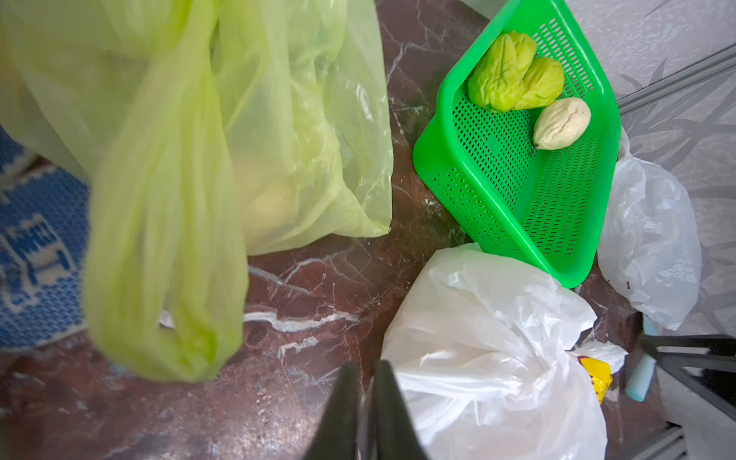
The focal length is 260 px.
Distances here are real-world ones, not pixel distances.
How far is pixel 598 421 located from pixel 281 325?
0.28 metres

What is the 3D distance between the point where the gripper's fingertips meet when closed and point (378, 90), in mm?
160

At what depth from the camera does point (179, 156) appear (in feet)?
0.21

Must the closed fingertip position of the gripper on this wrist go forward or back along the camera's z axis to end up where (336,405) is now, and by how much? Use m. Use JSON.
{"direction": "back", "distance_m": 0.023}

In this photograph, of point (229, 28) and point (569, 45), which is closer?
point (229, 28)

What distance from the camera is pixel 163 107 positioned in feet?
0.20

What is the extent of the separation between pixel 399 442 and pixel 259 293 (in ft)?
0.64

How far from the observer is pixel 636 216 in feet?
1.61

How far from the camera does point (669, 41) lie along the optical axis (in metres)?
0.54

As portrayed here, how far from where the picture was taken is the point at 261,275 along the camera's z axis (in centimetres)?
23.1

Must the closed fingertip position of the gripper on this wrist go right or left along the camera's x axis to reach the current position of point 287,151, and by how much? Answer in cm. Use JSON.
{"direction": "left", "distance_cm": 3.5}

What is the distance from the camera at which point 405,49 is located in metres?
0.36

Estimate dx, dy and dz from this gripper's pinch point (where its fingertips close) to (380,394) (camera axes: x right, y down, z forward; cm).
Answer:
(0.4, -0.5, -2.0)

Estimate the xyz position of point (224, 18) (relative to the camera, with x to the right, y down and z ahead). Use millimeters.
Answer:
(-44, -61, 80)

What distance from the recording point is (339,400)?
0.242ft

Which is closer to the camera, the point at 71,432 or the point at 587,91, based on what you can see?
the point at 71,432

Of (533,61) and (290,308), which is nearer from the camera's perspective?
(290,308)

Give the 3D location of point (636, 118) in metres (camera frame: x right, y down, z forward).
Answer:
(0.723, -0.276, 0.687)

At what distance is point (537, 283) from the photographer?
0.24 meters

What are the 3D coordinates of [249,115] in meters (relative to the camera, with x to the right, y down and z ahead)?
(-0.042, -0.038, 0.092)

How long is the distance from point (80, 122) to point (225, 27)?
0.09 metres

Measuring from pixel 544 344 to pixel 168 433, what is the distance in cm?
29.7

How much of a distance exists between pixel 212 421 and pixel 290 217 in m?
0.17

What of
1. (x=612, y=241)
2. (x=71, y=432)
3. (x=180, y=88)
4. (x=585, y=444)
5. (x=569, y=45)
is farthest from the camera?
(x=612, y=241)

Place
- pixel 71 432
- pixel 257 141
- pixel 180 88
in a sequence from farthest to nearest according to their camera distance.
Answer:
pixel 71 432 > pixel 257 141 > pixel 180 88

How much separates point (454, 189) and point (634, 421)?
0.59 metres

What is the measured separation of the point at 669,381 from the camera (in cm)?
59.5
